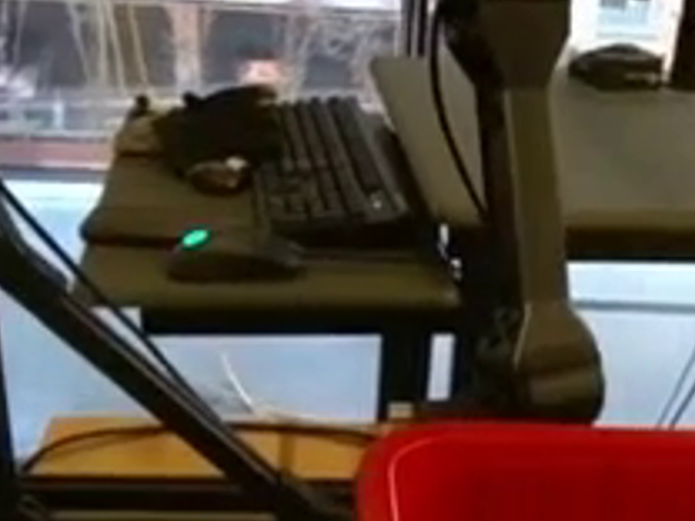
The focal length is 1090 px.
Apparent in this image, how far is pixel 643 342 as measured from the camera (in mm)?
3002

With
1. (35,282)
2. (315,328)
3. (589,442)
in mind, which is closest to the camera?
(589,442)

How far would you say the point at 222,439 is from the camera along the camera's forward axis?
730mm

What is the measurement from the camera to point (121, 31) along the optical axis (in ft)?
11.78

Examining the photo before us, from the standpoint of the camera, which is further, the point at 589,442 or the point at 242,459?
the point at 242,459

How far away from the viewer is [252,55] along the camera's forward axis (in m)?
3.61

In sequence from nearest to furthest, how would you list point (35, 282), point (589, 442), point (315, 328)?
point (589, 442), point (35, 282), point (315, 328)

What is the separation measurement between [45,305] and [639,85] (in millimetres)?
988

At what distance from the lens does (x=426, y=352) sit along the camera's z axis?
1.05m

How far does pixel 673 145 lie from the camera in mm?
1223

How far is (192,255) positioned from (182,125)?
0.35 meters

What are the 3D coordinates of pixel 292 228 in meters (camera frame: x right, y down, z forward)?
(-0.051, -0.028, 1.085)

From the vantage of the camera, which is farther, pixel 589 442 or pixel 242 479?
pixel 242 479

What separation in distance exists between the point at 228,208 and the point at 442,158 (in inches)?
8.94

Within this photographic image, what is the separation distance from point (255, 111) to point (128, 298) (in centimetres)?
42.8

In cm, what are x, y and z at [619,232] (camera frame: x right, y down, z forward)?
(25.7, -2.6, 102.4)

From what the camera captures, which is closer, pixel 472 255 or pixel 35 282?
pixel 35 282

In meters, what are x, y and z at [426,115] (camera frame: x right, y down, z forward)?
(0.093, -0.164, 1.291)

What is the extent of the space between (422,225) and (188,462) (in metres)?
0.38

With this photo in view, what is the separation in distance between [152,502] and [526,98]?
0.38 meters

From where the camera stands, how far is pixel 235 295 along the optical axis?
1.01m

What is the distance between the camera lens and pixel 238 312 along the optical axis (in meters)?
1.01

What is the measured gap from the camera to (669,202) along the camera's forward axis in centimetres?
106.2
